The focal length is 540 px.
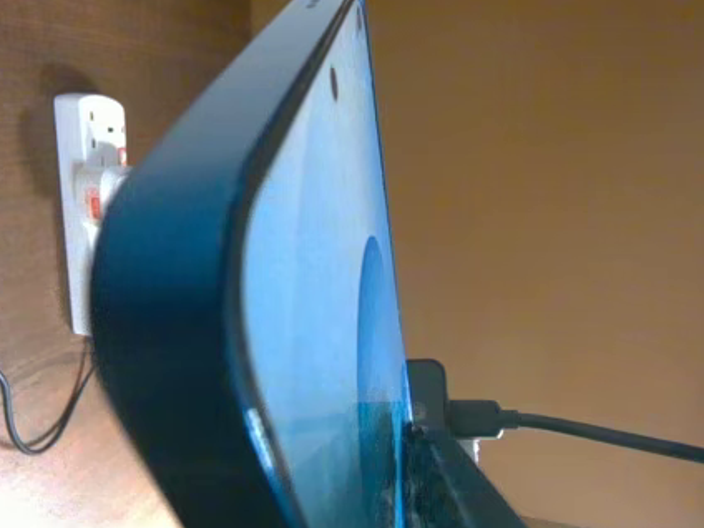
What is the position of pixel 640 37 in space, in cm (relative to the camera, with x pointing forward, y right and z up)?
(66.4, 36.7, 28.8)

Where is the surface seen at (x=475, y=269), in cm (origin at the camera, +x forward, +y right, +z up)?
(77.8, 18.0, -0.9)

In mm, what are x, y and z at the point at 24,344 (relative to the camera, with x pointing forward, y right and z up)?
(431, -256, -63)

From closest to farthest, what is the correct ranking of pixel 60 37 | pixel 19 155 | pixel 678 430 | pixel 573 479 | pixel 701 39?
pixel 19 155 < pixel 60 37 < pixel 701 39 < pixel 678 430 < pixel 573 479

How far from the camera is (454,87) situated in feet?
2.408

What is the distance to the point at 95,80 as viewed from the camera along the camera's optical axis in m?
0.484

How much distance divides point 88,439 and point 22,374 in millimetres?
116

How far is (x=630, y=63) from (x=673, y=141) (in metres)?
0.116

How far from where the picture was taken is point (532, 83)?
707 mm

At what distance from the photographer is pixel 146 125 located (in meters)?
0.564

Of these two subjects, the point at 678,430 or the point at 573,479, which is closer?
the point at 678,430

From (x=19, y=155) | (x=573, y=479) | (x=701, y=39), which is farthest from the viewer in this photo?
(x=573, y=479)

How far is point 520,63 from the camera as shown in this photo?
2.314 feet

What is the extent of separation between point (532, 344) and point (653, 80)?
39.0 centimetres

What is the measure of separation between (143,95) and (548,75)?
1.638 ft

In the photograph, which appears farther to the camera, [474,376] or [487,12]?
[474,376]

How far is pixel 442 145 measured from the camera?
753mm

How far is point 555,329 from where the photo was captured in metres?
0.767

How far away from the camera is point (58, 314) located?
18.35 inches

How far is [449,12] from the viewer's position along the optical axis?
71.7cm

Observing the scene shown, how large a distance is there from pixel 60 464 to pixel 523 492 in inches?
26.17

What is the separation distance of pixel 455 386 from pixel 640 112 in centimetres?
46.2

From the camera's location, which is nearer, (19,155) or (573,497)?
(19,155)
